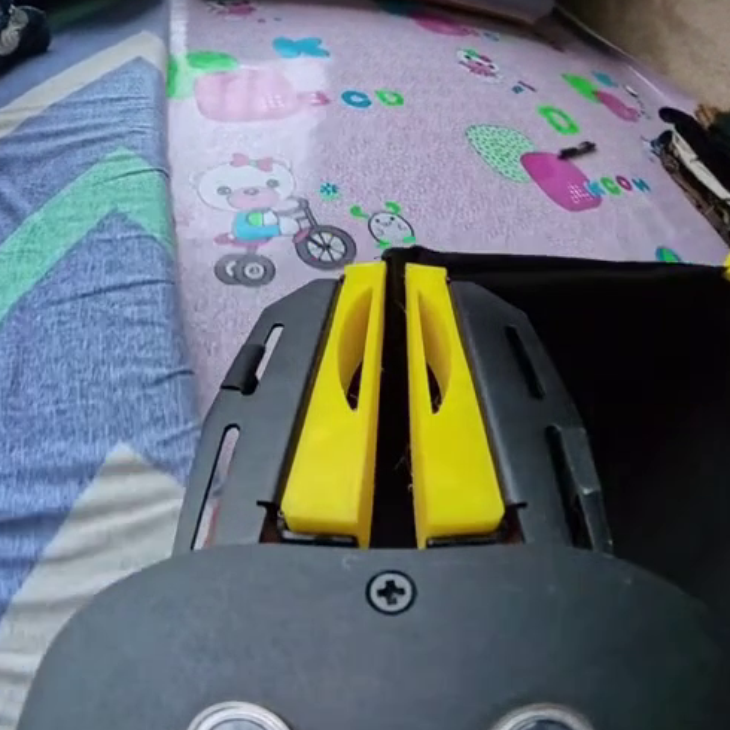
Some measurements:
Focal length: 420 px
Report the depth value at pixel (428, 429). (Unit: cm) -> Looks like 8.0 centimeters.
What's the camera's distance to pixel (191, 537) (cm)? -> Looks like 6.8 centimeters.
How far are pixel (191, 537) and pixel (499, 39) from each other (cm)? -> Approximately 111.1 centimeters.
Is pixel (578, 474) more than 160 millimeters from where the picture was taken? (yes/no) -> no
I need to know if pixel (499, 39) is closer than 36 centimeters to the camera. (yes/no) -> no
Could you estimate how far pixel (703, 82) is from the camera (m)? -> Estimated at 0.802 meters.
